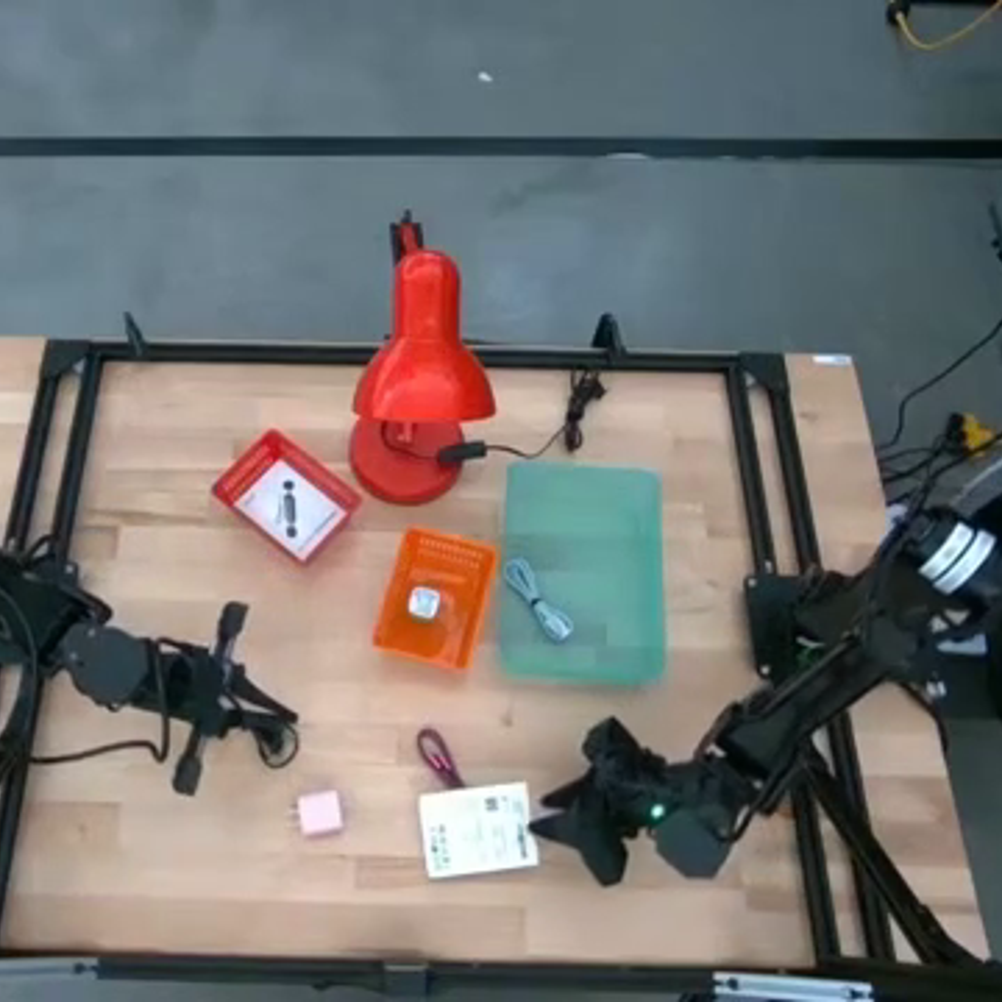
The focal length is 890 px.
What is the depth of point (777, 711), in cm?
77.3
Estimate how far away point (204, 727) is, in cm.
82.1
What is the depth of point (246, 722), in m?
0.841
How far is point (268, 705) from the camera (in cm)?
85.3
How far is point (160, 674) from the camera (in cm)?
81.8
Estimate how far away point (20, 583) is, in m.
0.787
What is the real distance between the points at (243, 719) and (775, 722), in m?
0.483
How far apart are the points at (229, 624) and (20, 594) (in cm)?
18.7
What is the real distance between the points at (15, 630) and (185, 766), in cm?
19.4
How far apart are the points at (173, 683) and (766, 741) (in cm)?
53.5
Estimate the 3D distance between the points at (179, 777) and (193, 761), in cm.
1.9
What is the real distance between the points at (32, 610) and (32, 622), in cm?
1.0
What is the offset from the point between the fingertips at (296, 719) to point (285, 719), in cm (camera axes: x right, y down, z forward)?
-1.0, -0.2, -1.0
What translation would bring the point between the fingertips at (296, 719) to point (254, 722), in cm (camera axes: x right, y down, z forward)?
-3.7, -0.3, -2.3
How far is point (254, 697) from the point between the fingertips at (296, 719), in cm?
4.9
